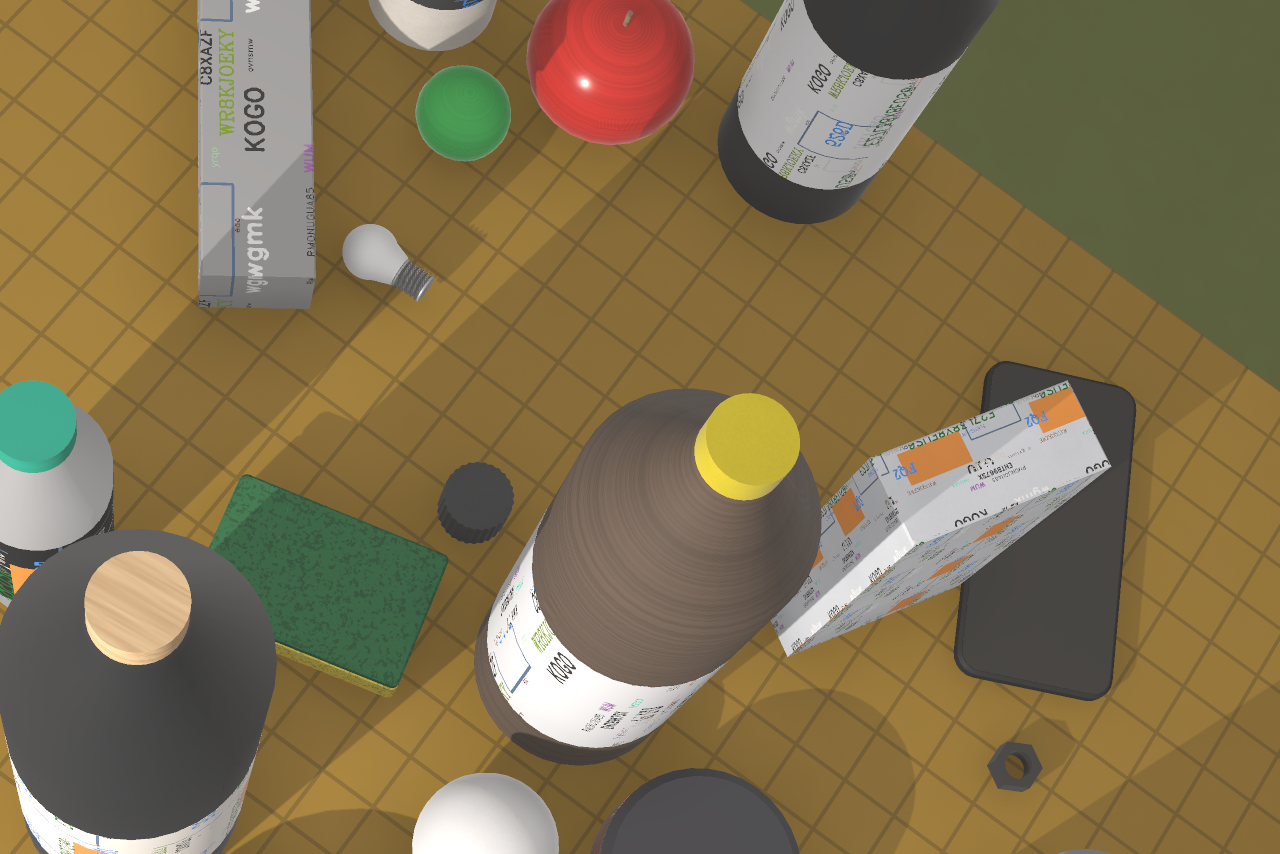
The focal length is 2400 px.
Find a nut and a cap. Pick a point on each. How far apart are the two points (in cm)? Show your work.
Nut: at (1026, 760), depth ≈ 105.1 cm
Cap: at (475, 502), depth ≈ 102.0 cm
Difference across the image ≈ 26.5 cm
Depth difference = 105.1 - 102.0 = 3.1 cm
Straight-line distance = √(difference across the image² + depth difference²) = √(26.5² + 3.1²) = 26.7 cm
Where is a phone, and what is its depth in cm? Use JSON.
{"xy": [1057, 567], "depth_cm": 108.0}
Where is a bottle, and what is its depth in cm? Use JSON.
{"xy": [648, 572], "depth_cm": 78.4}
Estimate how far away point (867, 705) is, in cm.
105.0
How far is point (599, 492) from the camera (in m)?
0.793
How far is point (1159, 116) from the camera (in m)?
2.022
